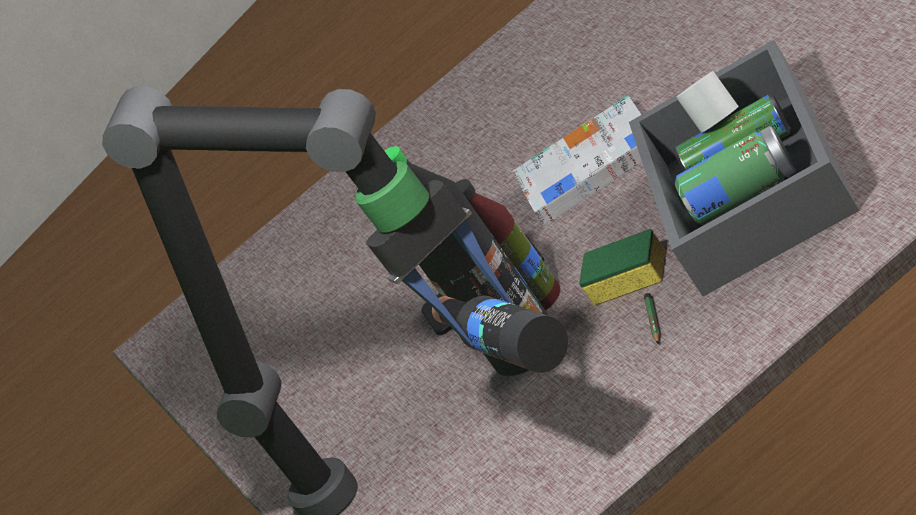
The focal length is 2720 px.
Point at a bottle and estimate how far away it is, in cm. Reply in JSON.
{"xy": [509, 332], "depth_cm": 282.7}
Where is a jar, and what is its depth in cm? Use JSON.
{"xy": [734, 175], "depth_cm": 310.9}
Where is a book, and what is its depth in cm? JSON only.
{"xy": [580, 162], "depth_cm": 337.7}
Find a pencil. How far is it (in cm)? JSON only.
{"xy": [652, 317], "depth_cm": 307.2}
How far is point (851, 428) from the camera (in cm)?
398.3
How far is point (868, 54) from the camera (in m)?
3.256
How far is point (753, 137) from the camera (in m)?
3.117
